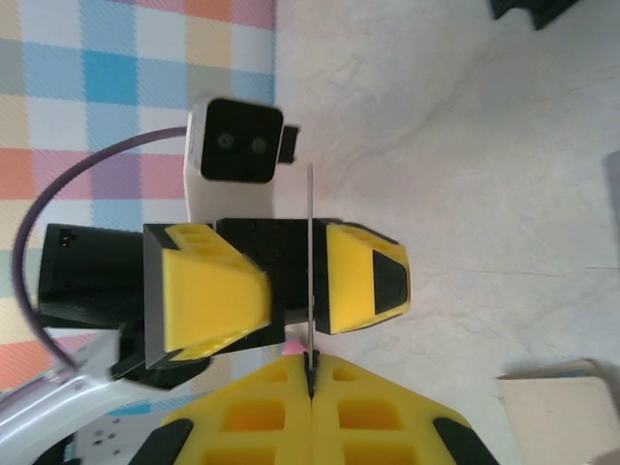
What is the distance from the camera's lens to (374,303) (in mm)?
164

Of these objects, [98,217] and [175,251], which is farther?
[98,217]

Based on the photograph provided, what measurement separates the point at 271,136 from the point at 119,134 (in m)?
0.619

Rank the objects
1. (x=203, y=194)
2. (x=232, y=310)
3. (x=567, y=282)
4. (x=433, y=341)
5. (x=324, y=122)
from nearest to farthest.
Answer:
(x=232, y=310), (x=203, y=194), (x=567, y=282), (x=433, y=341), (x=324, y=122)

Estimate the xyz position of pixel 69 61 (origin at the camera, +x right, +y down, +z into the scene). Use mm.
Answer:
(-411, -301, 657)

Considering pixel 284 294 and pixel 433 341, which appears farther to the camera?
pixel 433 341

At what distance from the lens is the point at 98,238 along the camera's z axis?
0.232 meters

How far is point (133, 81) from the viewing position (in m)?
0.701

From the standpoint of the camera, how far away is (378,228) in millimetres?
441

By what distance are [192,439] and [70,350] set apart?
29.88 inches

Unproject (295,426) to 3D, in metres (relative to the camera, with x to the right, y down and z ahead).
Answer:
(-0.002, 0.031, 0.061)

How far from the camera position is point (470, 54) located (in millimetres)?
309

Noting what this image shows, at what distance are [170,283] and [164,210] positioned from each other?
679 millimetres

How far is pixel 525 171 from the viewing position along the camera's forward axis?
0.270 meters

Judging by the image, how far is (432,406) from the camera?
0.217 feet

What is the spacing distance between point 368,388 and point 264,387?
20mm

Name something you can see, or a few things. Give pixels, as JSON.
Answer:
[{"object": "thin credit card", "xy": [310, 243]}]

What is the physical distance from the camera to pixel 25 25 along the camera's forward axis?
0.626 metres
